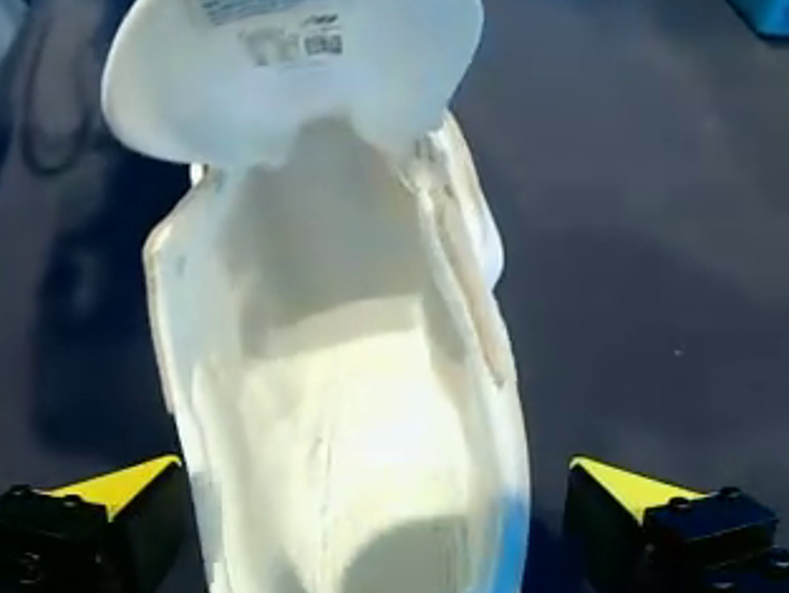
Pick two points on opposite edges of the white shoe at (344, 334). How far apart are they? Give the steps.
Real span ≈ 8.1 cm
Endpoints: (157, 354), (500, 319)
Span in the image = sqrt((500 - 157)^2 + (354 - 319)^2) = 345 px
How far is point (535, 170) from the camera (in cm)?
25.5
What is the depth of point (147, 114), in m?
0.096
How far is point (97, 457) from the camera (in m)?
0.212
